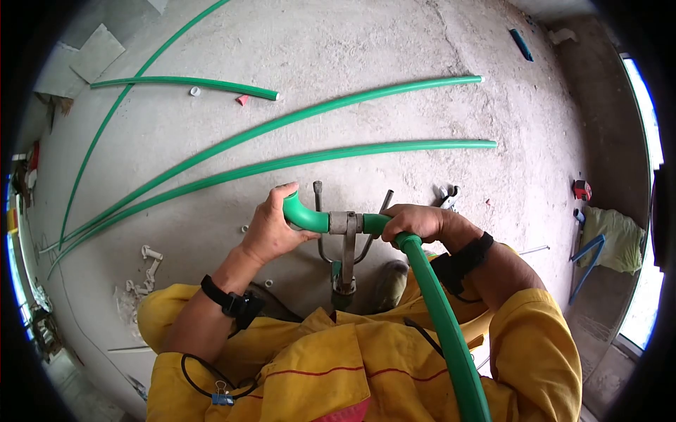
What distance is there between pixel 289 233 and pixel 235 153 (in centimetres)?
33.9

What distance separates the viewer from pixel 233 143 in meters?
0.518

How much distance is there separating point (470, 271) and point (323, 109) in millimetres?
504

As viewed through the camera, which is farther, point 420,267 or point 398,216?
point 398,216

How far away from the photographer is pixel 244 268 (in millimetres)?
297

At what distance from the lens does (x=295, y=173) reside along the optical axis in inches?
21.55

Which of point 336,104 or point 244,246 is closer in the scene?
point 244,246

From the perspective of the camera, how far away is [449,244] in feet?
1.009

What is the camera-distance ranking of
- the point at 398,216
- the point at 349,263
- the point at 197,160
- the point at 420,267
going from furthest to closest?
the point at 197,160, the point at 349,263, the point at 398,216, the point at 420,267

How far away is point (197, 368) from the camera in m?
0.192

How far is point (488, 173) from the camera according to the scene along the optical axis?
58.2cm

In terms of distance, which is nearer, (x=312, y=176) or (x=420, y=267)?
(x=420, y=267)

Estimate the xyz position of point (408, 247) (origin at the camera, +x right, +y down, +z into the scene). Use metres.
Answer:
(0.102, 0.043, 0.302)

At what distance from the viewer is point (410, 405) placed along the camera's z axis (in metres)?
0.127

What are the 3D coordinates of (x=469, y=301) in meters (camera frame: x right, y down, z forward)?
(0.219, 0.140, 0.293)

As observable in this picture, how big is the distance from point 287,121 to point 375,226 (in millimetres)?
373

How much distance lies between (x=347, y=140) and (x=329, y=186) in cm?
12.9

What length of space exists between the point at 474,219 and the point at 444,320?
0.541 metres

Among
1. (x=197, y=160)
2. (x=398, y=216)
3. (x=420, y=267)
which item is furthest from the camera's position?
(x=197, y=160)

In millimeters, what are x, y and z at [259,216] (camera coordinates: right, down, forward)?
(-116, -2, 308)

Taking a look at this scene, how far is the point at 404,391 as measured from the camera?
0.144 meters

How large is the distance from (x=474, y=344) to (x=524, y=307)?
172 millimetres

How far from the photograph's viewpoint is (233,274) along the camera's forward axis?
28.7 cm
